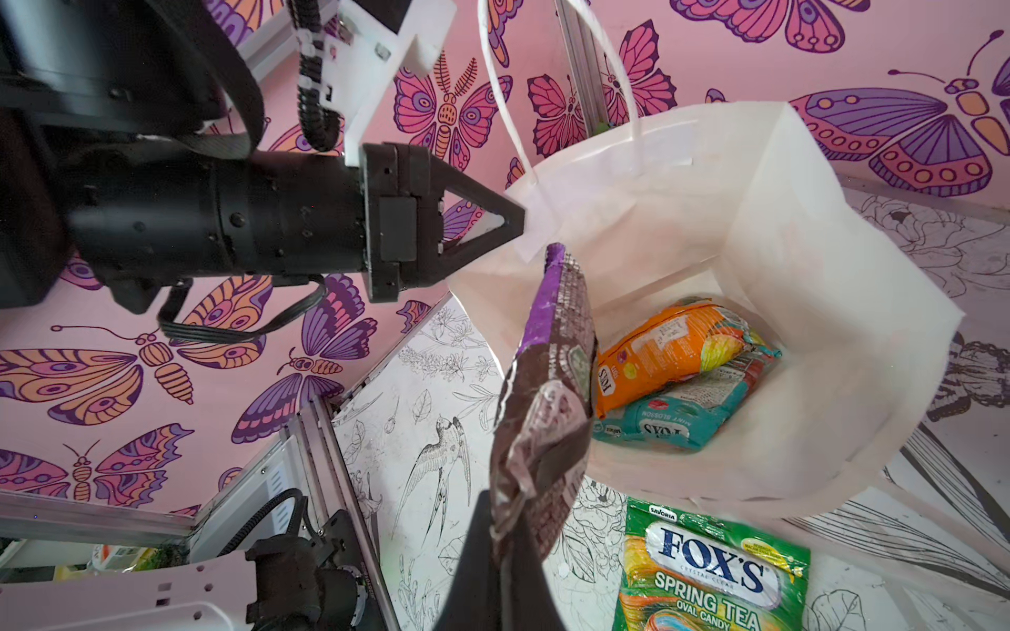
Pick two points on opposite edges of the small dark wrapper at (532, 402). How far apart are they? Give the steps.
Actual size: about 2.4 cm
Endpoints: (500, 398), (591, 411)
Size in the image = sqrt((591 - 500)^2 + (411 - 398)^2) = 92 px
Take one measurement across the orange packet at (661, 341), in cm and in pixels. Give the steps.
Actual size: about 6.3 cm
Endpoints: (650, 318), (681, 380)
Size in the image = sqrt((681 - 650)^2 + (380 - 318)^2) = 69 px
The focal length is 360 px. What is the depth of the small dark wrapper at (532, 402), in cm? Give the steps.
Distance = focal length * actual size / size in the image = 360 * 2.4 / 92 = 9.4 cm
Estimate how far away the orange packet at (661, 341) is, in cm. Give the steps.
Distance = focal length * actual size / size in the image = 360 * 6.3 / 69 = 32.9 cm
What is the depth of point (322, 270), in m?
0.18
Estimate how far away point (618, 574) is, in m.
0.33
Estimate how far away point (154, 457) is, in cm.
53.4
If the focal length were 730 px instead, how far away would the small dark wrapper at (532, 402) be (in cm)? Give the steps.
Distance = focal length * actual size / size in the image = 730 * 2.4 / 92 = 19.0 cm
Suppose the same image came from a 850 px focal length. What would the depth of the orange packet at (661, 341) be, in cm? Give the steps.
Distance = focal length * actual size / size in the image = 850 * 6.3 / 69 = 77.6 cm
